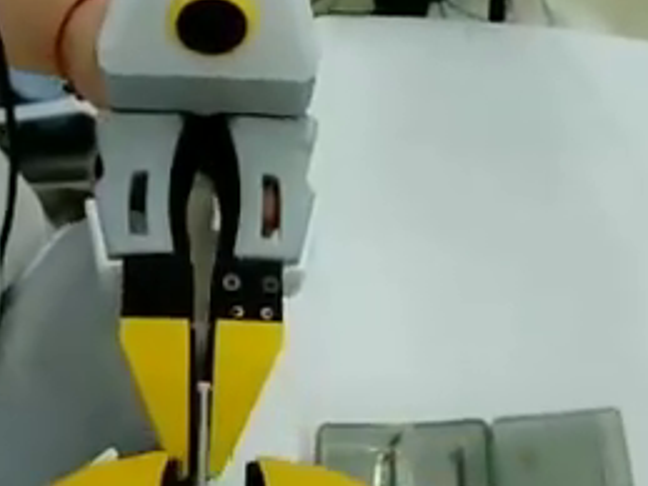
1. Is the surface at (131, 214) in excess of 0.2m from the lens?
no
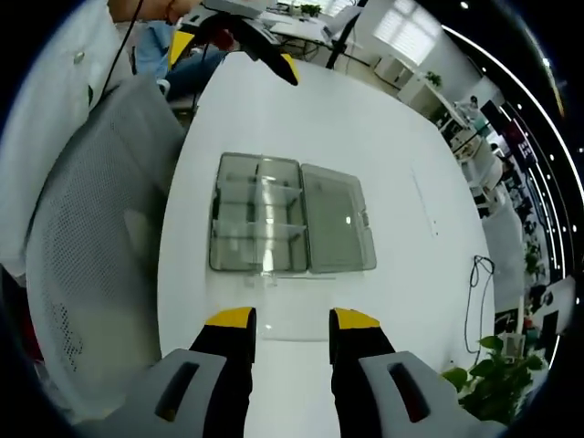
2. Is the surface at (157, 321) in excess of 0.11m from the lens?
yes
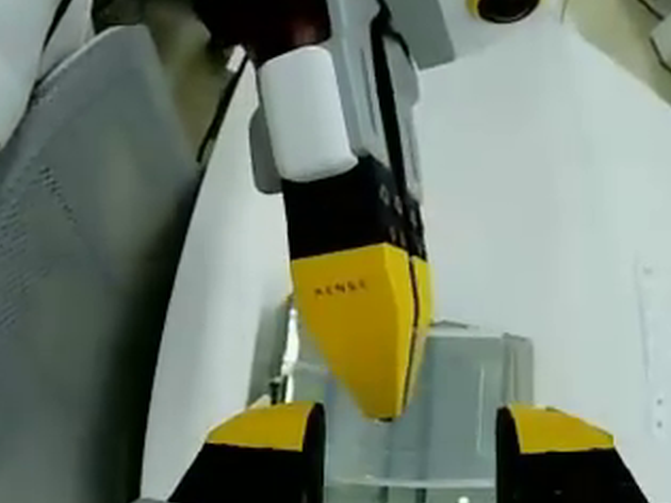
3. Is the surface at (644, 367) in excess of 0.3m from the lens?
yes
